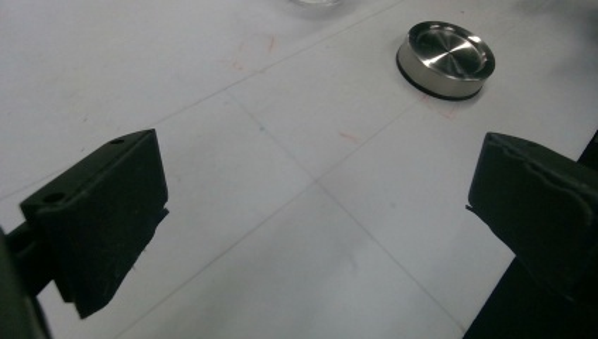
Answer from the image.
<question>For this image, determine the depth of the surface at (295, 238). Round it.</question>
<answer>0.16 m</answer>
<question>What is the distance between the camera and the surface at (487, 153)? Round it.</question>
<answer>0.08 m</answer>
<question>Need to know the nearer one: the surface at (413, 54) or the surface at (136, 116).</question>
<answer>The surface at (136, 116)</answer>
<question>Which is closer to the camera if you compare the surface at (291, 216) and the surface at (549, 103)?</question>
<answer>The surface at (291, 216)</answer>
